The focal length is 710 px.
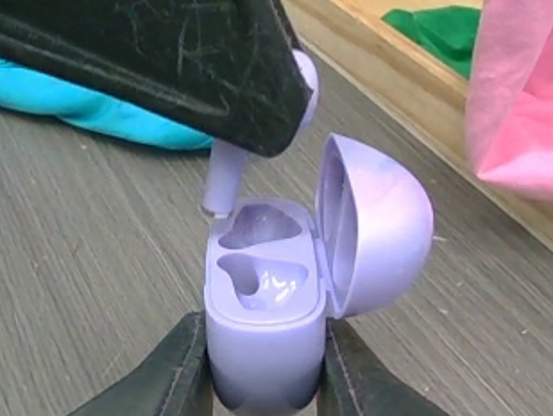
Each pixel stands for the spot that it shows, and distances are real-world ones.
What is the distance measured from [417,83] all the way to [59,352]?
293mm

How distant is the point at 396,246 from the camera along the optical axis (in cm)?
11.0

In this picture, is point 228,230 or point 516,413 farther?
point 516,413

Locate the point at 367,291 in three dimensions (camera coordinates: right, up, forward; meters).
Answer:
(0.014, -0.013, 0.111)

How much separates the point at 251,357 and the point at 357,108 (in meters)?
0.425

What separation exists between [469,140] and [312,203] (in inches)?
4.26

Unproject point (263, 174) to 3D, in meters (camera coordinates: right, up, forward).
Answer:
(-0.008, 0.020, 0.444)

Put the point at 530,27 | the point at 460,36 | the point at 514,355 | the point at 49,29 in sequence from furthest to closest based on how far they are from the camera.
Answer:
the point at 460,36, the point at 514,355, the point at 530,27, the point at 49,29

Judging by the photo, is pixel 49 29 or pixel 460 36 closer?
pixel 49 29

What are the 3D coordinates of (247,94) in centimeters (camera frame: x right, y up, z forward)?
(-0.5, 1.8, 11.5)

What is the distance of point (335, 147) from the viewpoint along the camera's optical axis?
5.22 inches

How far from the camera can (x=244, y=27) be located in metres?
0.111

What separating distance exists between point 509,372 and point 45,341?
223 mm

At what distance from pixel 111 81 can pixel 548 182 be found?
30.7 centimetres

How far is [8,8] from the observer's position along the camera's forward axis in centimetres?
10.5

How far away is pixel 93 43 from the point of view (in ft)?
0.355

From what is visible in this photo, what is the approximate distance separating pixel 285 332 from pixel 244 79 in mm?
41

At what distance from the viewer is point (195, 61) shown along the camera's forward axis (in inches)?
4.39

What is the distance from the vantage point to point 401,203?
0.372 ft

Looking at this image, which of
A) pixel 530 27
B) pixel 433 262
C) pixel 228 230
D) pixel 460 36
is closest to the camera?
pixel 228 230

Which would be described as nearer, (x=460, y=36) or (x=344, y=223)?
(x=344, y=223)

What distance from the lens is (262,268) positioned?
12.1cm

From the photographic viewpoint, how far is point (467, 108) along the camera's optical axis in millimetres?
348
